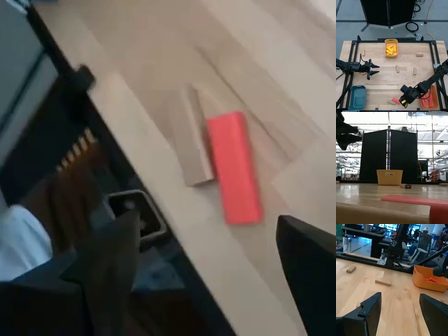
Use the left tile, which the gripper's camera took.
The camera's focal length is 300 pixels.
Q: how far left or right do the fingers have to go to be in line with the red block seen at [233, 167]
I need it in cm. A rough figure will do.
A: Right 3cm.
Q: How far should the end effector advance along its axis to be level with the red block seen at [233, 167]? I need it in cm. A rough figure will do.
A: 10cm.
